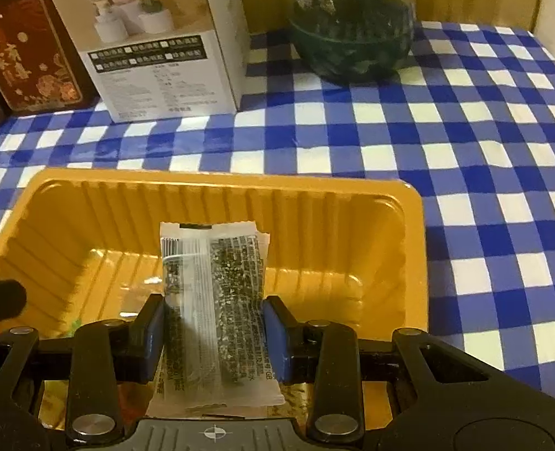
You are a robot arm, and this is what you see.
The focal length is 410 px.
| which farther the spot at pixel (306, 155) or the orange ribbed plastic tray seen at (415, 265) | spot at pixel (306, 155) |
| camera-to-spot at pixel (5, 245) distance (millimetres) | 238 |
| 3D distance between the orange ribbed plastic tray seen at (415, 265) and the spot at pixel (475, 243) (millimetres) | 108 |
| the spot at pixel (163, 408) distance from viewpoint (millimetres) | 124 |
